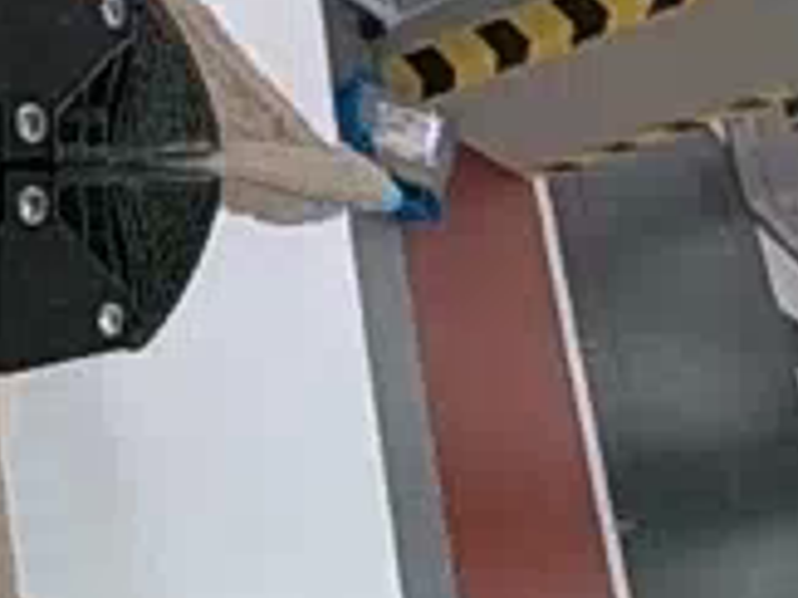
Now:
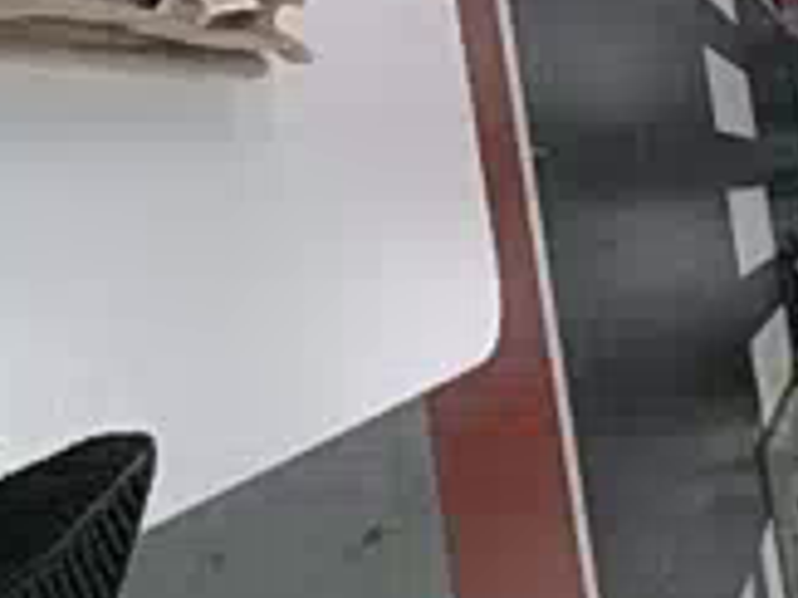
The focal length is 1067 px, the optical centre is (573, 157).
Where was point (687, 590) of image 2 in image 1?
out of view
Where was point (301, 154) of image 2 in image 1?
out of view
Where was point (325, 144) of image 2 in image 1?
out of view
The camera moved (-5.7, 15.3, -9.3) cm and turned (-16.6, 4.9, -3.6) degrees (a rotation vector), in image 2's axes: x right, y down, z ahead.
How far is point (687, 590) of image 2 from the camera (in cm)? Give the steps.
Match in image 1: out of view, so can't triangulate
Estimated depth ≈ 418.0 cm
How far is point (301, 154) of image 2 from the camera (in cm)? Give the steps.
Match in image 1: out of view, so can't triangulate
Estimated depth ≈ 41.1 cm
